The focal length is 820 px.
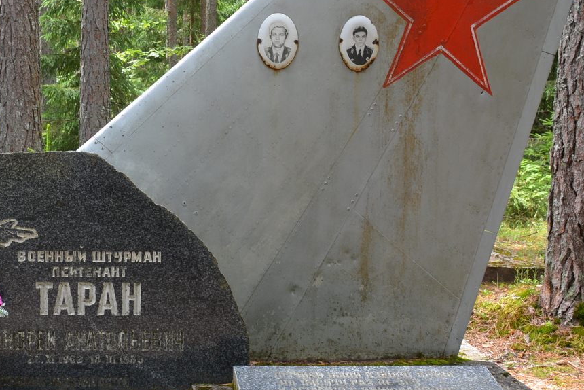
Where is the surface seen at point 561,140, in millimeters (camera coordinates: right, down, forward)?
(1775, -379, 5890)

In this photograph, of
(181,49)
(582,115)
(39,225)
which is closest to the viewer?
(39,225)

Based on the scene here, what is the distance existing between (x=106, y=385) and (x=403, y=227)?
163cm

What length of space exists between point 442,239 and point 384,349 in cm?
62

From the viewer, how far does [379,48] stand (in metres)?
4.02

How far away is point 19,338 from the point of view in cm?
371

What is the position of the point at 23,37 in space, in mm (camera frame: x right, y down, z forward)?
(-2814, -1659, 8186)

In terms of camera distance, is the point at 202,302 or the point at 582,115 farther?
the point at 582,115

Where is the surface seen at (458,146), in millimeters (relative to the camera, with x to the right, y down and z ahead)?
(790, -245, 4174)

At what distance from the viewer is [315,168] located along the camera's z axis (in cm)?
405

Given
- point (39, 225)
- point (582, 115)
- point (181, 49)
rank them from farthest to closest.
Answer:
point (181, 49), point (582, 115), point (39, 225)

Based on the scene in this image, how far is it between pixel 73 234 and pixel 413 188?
5.47 feet

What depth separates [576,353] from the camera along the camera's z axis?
5719 mm

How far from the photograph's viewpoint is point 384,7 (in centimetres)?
400

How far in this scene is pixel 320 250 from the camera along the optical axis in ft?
13.5

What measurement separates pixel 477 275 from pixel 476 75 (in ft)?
3.24

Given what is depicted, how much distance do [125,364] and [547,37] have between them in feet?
8.30

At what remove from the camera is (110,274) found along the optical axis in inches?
148

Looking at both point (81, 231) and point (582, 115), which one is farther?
point (582, 115)

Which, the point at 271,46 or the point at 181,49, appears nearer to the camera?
the point at 271,46

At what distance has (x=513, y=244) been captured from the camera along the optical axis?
9.79 meters

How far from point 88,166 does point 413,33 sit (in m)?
1.69

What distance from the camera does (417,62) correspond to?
407 cm
